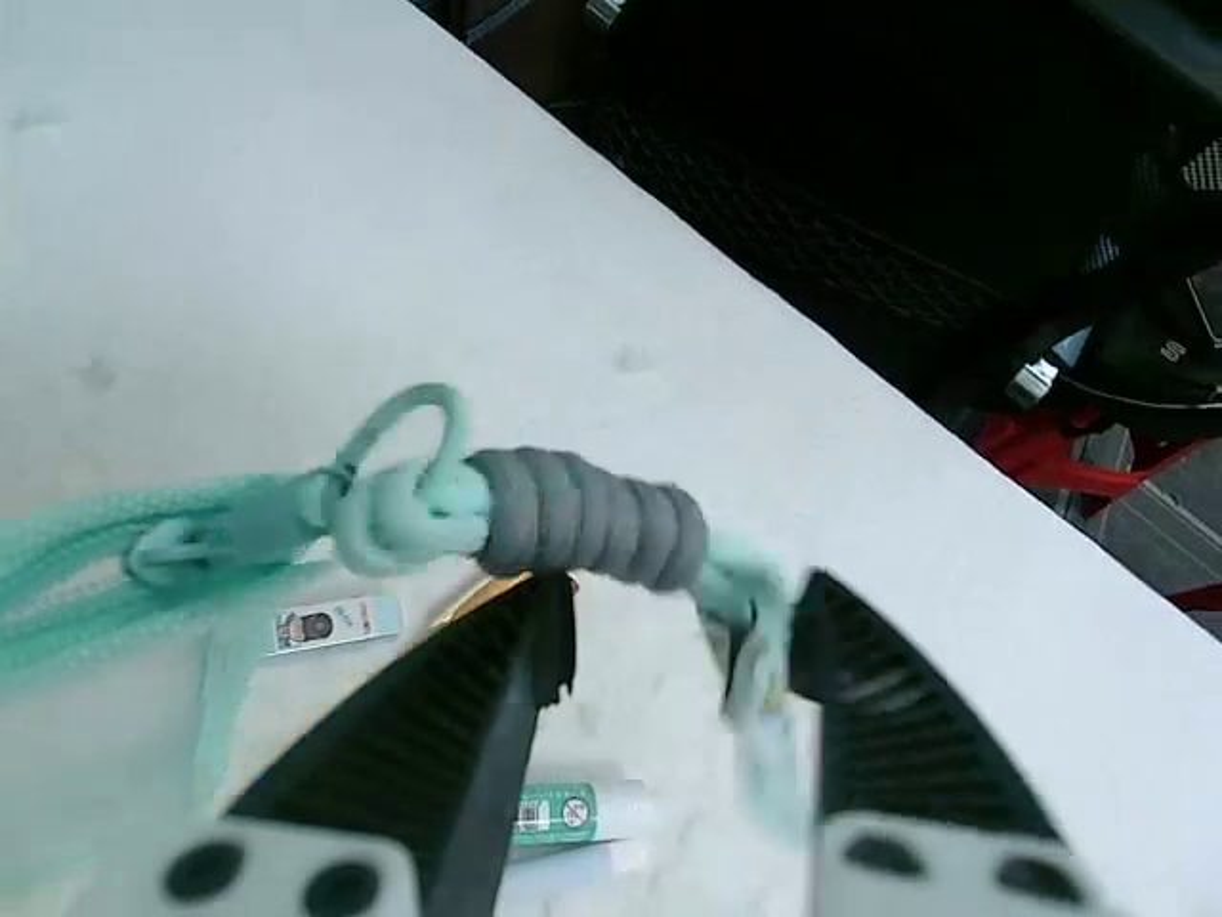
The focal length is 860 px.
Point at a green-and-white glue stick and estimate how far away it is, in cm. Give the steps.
Location: (558, 812)
Edges: (582, 784), (584, 841)
Apparent span = √((584 − 582)² + (841 − 784)²) = 57 px
True span ≈ 2.0 cm
Depth = focal length × true span ÷ apparent span = 860 × 2.0 ÷ 57 = 30.2 cm
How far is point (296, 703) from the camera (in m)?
0.305
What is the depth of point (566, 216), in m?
0.447
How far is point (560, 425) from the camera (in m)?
0.395
